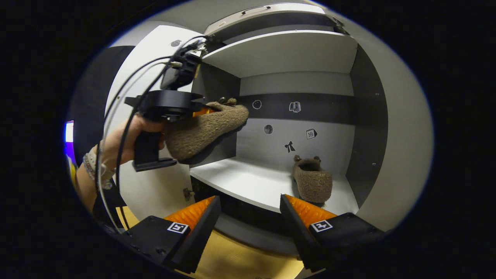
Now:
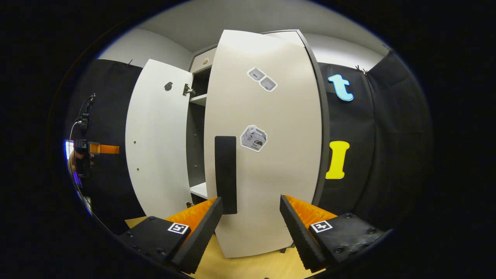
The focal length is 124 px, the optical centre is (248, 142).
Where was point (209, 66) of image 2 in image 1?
[226, 26]
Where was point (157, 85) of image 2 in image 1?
[162, 41]
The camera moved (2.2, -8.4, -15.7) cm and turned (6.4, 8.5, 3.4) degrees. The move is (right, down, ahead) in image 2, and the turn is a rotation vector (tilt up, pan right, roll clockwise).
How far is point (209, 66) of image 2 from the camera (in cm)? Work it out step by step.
In image 1: (226, 26)
Lens distortion: too large to triangulate
Estimated depth ≈ 45.6 cm
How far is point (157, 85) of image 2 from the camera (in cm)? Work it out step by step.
In image 1: (162, 41)
Lens distortion: too large to triangulate
Estimated depth ≈ 32.1 cm
